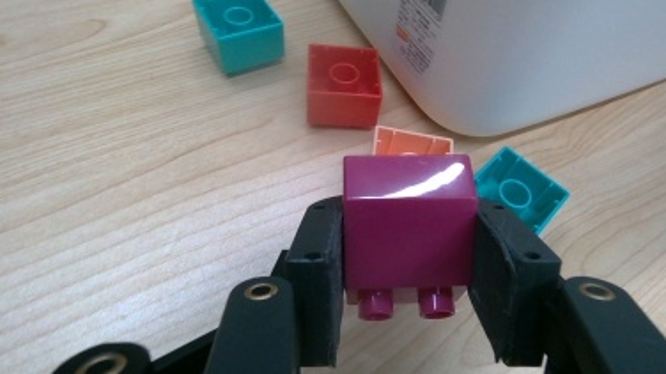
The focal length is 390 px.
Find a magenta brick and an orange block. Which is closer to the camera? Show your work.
Magenta brick: at (408, 229), depth ~ 9.2 cm
Orange block: at (413, 142), depth ~ 15.4 cm
Comparison: 9.2 < 15.4
Answer: magenta brick
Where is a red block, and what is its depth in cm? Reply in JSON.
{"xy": [346, 84], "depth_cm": 16.6}
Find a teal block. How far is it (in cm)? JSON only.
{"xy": [523, 187], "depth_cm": 15.0}
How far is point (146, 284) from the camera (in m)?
0.133
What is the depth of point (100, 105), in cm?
16.7
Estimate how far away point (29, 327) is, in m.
0.121
